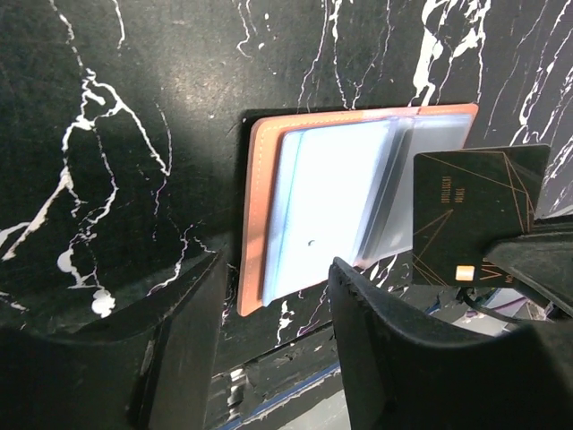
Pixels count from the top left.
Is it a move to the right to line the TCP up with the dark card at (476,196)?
Yes
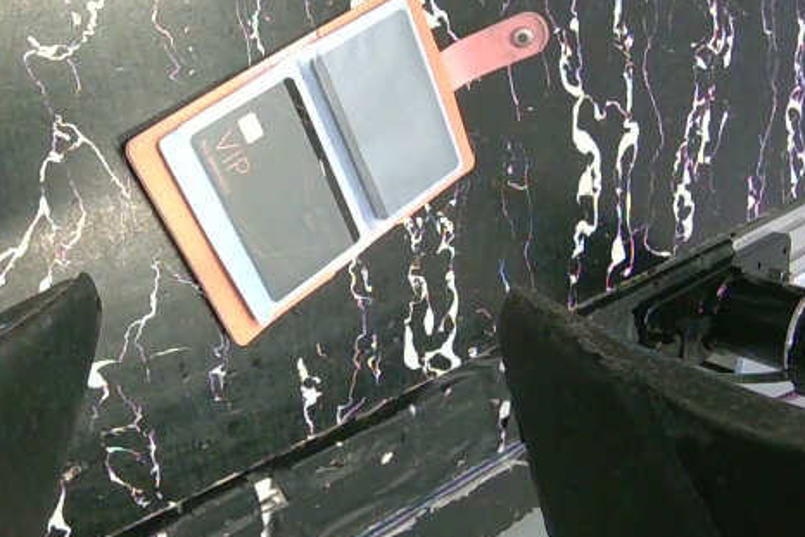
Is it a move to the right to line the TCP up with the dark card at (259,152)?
No
